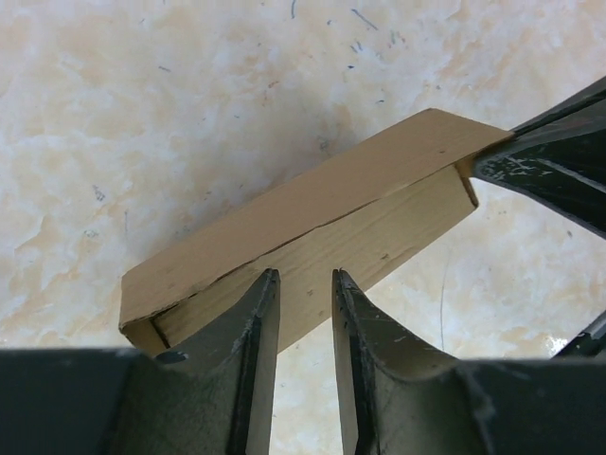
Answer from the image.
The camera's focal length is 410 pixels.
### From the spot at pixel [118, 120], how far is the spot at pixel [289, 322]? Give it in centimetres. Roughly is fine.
about 17 centimetres

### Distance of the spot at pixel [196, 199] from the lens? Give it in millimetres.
about 273 millimetres

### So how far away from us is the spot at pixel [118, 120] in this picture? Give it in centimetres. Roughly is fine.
about 26 centimetres

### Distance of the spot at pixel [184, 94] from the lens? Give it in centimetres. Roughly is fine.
about 27 centimetres

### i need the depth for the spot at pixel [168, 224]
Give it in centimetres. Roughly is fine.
about 27 centimetres

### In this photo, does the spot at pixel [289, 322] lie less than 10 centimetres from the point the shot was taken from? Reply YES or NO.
NO

